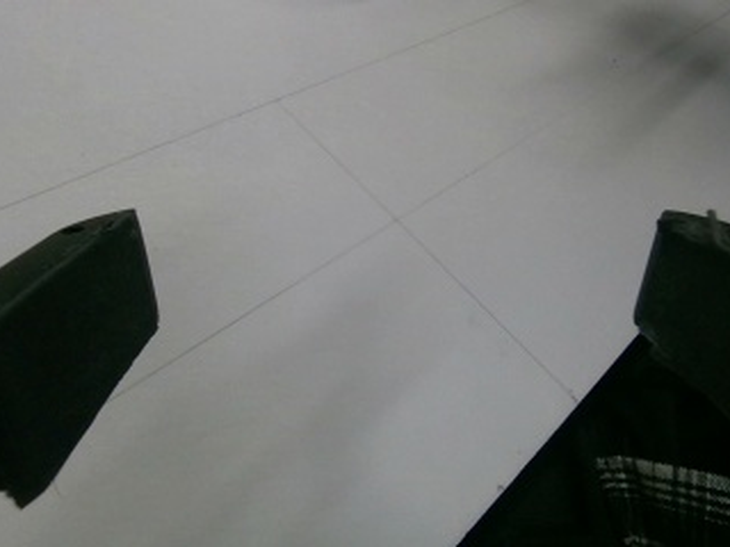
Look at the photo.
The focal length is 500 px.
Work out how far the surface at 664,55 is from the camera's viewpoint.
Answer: 0.360 meters
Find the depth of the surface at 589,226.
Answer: 0.252 meters
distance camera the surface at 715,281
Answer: 0.078 meters
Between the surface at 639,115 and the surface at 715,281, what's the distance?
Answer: 0.283 meters
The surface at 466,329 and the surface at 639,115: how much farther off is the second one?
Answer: 0.108 meters
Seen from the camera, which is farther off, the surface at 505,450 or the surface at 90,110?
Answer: the surface at 90,110
